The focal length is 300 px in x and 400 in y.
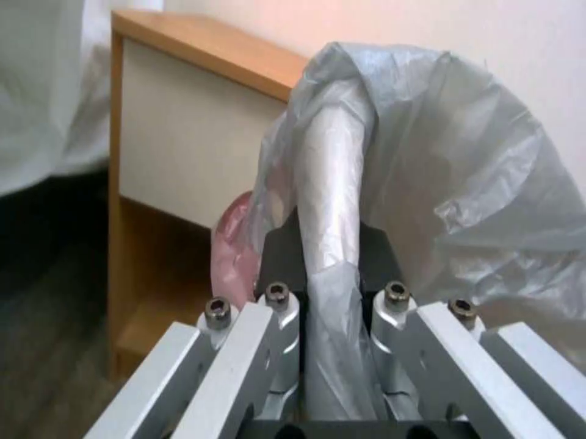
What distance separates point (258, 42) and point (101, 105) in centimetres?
27.9

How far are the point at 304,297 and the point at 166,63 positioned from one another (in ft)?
0.988

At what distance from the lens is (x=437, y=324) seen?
0.254 feet

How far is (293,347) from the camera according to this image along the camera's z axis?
0.094m

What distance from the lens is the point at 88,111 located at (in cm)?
39.5

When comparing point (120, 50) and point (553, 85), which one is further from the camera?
point (553, 85)

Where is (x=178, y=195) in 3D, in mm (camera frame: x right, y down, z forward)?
(-148, -22, 385)

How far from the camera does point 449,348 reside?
72 millimetres

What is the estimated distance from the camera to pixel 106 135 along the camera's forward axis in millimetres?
439

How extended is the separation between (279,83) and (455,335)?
266 mm

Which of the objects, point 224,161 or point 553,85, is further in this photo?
point 553,85

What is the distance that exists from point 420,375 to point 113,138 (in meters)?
0.394

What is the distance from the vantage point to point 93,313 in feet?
1.919

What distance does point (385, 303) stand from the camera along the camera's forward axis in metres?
0.095

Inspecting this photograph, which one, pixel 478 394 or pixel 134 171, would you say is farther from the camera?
pixel 134 171

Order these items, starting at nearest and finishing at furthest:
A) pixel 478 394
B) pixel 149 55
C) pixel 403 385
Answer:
pixel 478 394
pixel 403 385
pixel 149 55

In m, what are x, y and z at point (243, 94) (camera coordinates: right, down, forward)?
(-0.054, -0.101, 0.325)

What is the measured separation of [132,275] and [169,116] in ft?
0.832

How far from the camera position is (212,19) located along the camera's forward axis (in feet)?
1.966

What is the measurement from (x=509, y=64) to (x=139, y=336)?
782 millimetres

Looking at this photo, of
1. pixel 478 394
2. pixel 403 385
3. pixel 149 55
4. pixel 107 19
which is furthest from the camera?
pixel 107 19

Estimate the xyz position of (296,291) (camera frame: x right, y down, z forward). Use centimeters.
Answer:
(0.1, 1.8, 10.2)

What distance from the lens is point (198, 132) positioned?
1.148ft
